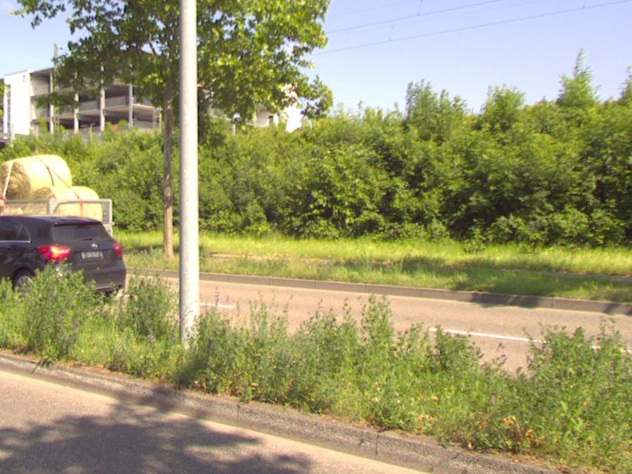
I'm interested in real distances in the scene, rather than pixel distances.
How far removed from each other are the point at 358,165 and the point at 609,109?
959 centimetres

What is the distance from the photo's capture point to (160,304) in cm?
704

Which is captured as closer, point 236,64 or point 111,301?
point 111,301

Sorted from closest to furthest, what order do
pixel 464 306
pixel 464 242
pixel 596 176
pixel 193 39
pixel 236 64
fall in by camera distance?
1. pixel 193 39
2. pixel 464 306
3. pixel 236 64
4. pixel 596 176
5. pixel 464 242

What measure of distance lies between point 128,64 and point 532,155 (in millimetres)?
13756

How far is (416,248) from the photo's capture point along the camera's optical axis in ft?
81.4

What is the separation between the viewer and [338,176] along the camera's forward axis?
2808 cm

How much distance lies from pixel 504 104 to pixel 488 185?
567cm

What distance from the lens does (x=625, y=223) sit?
22747 millimetres

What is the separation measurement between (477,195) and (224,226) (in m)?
10.6

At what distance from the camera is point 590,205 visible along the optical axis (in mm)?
24816

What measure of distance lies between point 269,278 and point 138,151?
3036 cm

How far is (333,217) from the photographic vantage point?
28.1 m

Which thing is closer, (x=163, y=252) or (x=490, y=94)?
(x=163, y=252)

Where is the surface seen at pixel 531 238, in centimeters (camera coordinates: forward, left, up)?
(2420, -647, 1)

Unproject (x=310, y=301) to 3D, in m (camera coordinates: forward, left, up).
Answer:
(12.09, 0.12, -1.03)

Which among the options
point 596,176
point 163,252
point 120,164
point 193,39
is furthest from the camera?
point 120,164

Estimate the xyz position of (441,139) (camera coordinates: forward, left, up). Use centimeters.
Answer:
(3066, -491, 387)

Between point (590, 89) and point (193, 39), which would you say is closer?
point (193, 39)

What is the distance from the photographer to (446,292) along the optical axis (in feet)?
41.3

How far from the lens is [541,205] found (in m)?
24.1

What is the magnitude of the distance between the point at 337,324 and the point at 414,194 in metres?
18.4

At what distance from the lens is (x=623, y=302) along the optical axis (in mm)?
11359
